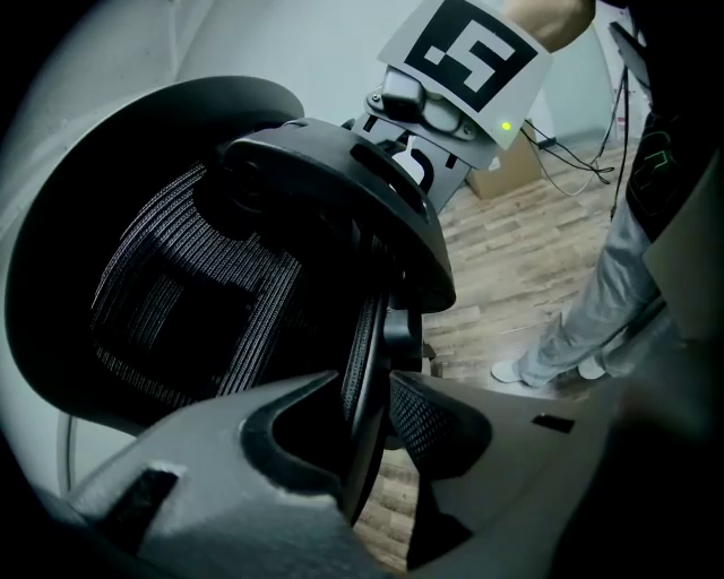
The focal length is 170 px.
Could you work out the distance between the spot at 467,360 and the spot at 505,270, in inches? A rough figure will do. 23 inches
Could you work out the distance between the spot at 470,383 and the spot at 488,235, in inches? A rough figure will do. 40 inches
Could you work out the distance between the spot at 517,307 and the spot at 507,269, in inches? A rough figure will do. 10 inches
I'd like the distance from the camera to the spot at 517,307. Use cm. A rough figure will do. 73 centimeters
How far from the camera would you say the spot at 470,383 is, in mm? 719 millimeters
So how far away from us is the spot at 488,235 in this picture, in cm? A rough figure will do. 107 centimeters
